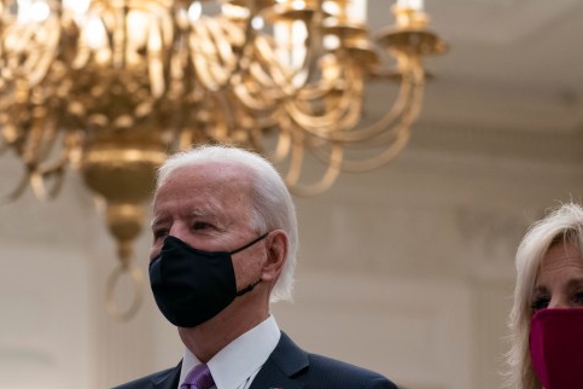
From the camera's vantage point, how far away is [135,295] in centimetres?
896

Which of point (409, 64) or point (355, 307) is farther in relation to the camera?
point (355, 307)

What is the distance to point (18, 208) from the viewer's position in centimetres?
896

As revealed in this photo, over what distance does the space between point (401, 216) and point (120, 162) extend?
14.2ft

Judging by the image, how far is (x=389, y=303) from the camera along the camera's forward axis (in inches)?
375

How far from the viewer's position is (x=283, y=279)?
2931 millimetres

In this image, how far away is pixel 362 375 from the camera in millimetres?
2799

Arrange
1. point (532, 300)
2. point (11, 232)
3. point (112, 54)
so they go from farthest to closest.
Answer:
1. point (11, 232)
2. point (112, 54)
3. point (532, 300)

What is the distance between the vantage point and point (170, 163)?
296cm

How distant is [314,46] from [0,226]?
149 inches

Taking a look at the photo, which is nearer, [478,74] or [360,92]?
[360,92]

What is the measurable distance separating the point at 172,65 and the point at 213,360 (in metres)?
2.70

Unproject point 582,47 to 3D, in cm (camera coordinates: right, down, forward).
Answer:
(150, -75, 919)

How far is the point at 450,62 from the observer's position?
9.30m

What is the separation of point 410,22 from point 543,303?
9.92 feet

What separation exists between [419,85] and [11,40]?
4.36 feet

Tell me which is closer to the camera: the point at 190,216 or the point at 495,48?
the point at 190,216

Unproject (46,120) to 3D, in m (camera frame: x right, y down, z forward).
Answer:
(-0.80, -0.24, 5.75)

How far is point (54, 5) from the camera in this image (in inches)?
213

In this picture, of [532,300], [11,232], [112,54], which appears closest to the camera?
[532,300]

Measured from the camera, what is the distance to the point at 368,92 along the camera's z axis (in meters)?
9.49

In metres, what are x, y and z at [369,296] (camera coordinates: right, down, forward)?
(0.42, 0.55, 9.49)

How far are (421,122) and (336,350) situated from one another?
1379mm
